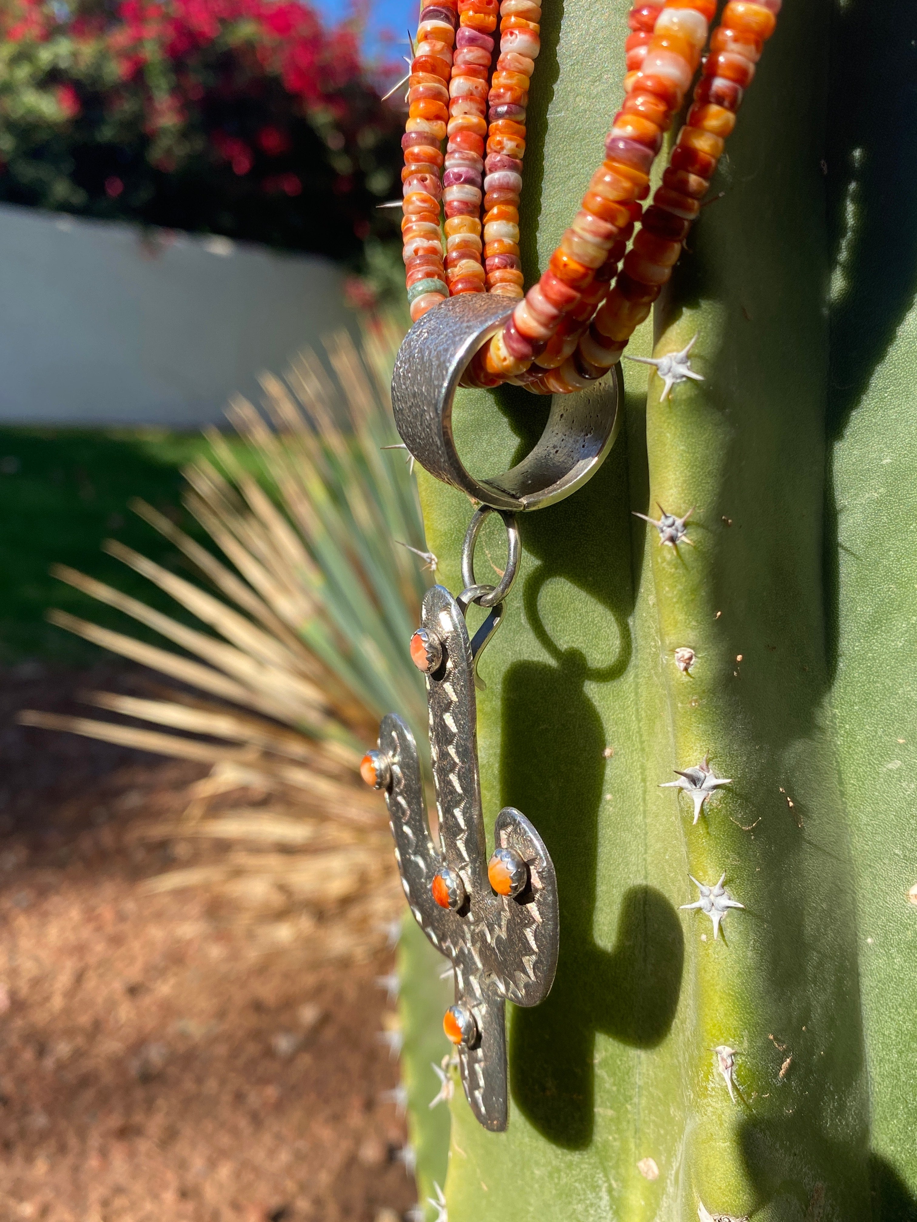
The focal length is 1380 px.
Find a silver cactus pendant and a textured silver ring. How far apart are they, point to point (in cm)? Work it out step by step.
Silver cactus pendant: pixel (461, 870), depth ≈ 16.7 cm
Textured silver ring: pixel (435, 398), depth ≈ 14.7 cm
Offset in the image plane ≈ 5.4 cm
Depth offset = 16.7 - 14.7 = 2.0 cm
Straight-line distance = √(offset in the image plane² + depth offset²) = √(5.4² + 2.0²) = 5.8 cm
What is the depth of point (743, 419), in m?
0.145
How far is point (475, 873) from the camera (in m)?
0.164
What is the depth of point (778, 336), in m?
0.150
